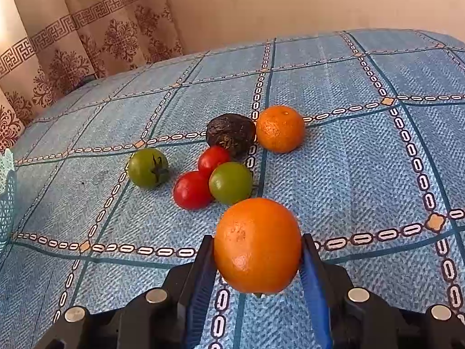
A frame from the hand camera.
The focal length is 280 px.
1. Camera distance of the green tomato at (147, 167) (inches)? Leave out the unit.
8.2
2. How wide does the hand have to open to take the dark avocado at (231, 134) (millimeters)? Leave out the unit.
38
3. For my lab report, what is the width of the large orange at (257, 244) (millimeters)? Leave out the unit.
35
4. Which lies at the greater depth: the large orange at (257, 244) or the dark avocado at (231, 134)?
dark avocado
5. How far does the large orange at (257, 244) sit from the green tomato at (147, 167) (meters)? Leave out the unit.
0.142
